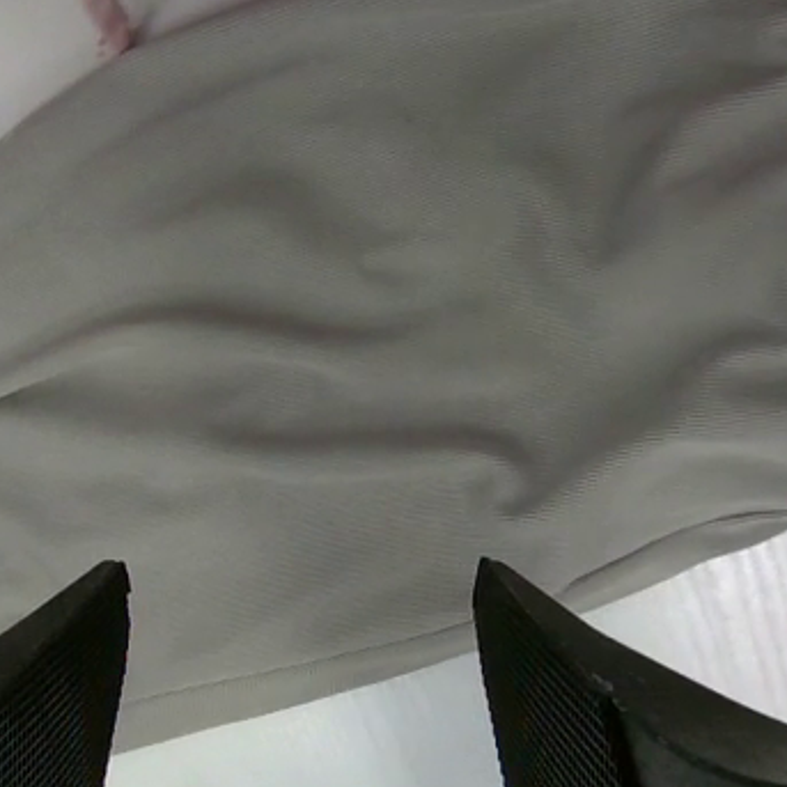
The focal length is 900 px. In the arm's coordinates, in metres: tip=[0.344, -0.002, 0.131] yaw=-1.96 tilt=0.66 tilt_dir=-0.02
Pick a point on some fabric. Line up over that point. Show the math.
Fabric: at (583, 242)
Spot straight below the gripper: (413, 426)
Offset right in the picture: about 0.045 m
Offset up in the picture: about 0.052 m
Picture right, in the arm's axes = (cos(yaw), sin(yaw)) = (cos(-1.96), sin(-1.96)) = (-0.379, -0.925)
Picture up, in the arm's axes = (-sin(yaw), cos(yaw)) = (0.925, -0.379)
Move = offset right * picture right + offset up * picture up = 0.045 * (-0.379, -0.925) + 0.052 * (0.925, -0.379) = (0.031, -0.061) m
Target = tip + move = (0.344, -0.002) + (0.031, -0.061) = (0.375, -0.063) m
Distance to move = sqrt(0.031^2 + (-0.061)^2) = 0.068 m
Already lined up (within 0.02 m)? 0.068 >= 0.02, so no
